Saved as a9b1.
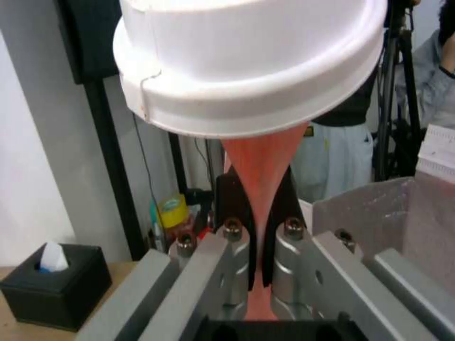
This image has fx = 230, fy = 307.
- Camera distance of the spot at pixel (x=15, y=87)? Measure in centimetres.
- 56.8 cm
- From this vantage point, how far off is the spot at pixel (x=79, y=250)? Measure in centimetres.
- 60.6 cm
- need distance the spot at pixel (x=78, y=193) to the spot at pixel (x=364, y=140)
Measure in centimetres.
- 98.4 cm
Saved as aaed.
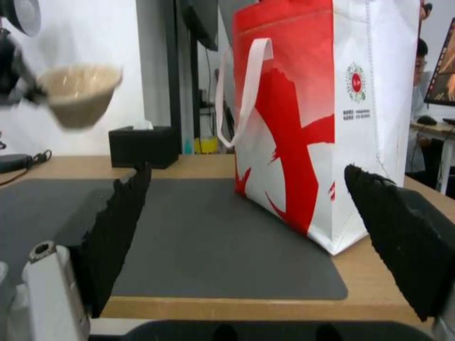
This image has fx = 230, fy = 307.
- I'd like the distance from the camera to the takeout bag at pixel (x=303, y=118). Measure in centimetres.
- 34.0 cm
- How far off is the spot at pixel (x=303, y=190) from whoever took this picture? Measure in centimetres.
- 36.2 cm
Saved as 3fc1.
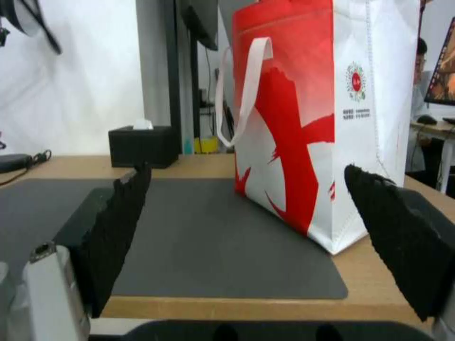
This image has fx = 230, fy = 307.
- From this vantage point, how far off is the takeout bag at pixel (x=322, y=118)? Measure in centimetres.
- 32.9 cm
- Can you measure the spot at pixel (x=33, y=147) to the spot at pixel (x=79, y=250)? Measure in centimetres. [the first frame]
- 24.5 cm
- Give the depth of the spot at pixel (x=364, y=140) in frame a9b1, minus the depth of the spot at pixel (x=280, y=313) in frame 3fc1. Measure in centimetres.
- 54.1 cm
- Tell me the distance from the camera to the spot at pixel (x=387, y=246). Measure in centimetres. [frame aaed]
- 9.6 cm
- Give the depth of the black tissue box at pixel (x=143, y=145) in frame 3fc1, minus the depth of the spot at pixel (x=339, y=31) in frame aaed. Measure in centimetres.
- 42.8 cm
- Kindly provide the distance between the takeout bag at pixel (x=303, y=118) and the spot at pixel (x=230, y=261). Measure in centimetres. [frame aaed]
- 19.8 cm
